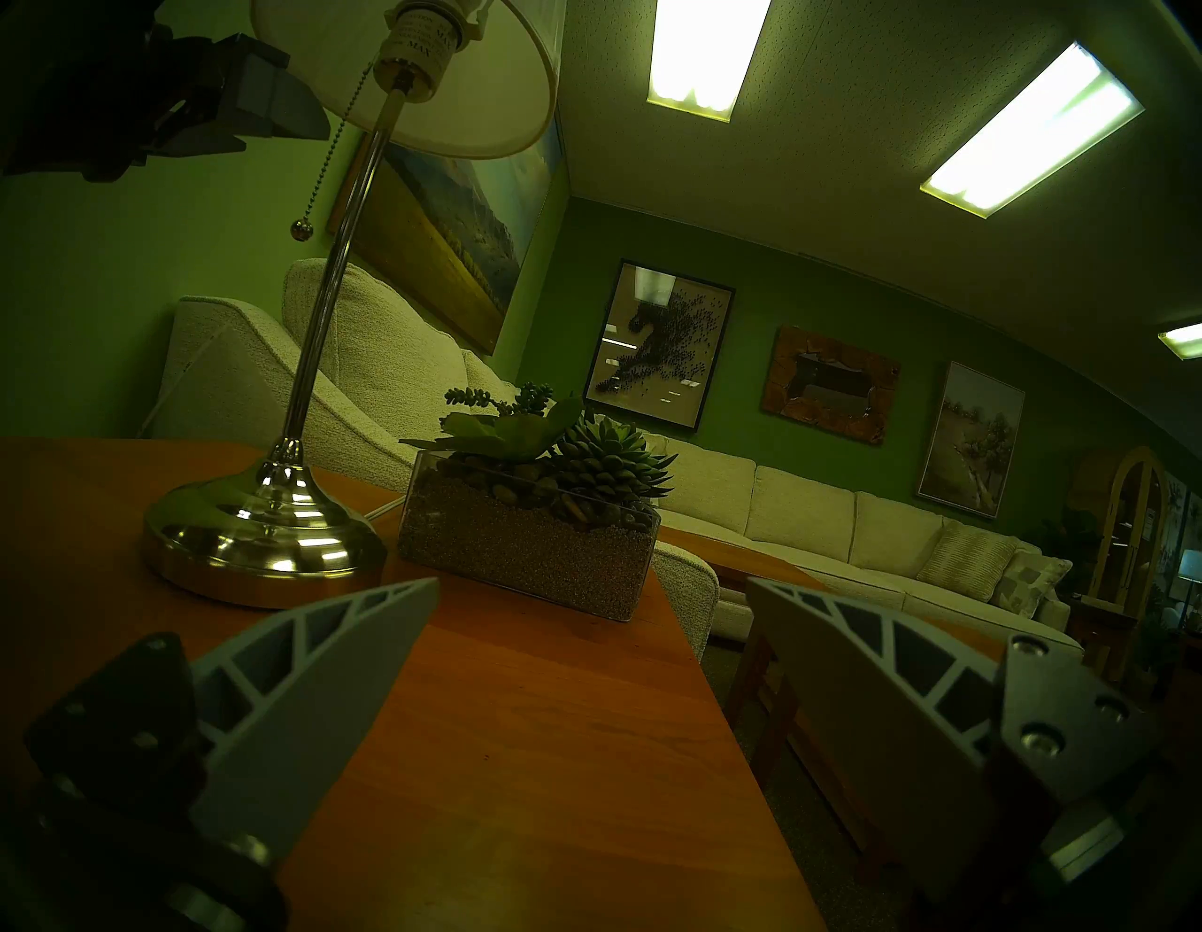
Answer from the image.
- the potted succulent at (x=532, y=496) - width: 19.8 cm
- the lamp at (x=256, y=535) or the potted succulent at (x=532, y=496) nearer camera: the lamp
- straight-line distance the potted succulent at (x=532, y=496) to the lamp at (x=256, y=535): 18.5 cm
